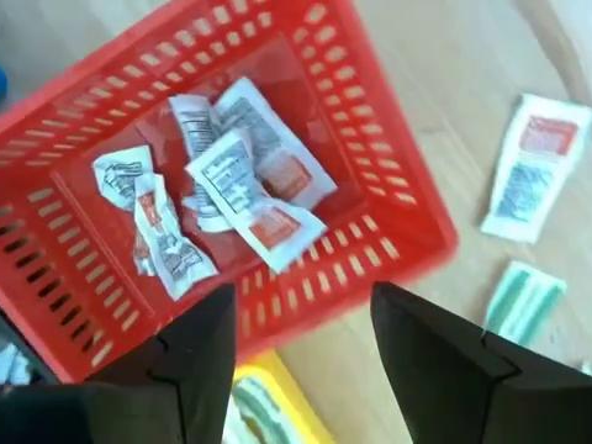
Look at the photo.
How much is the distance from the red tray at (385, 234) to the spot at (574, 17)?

11.9 centimeters

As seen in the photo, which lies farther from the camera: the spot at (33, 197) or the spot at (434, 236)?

the spot at (33, 197)

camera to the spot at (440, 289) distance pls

20.1 centimeters

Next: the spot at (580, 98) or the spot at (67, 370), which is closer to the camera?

the spot at (67, 370)

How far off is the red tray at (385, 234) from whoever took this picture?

16.1 centimeters

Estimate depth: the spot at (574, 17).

17.2 centimeters

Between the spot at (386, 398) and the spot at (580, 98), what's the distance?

17.0 centimeters

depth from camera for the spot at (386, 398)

21.7 centimeters

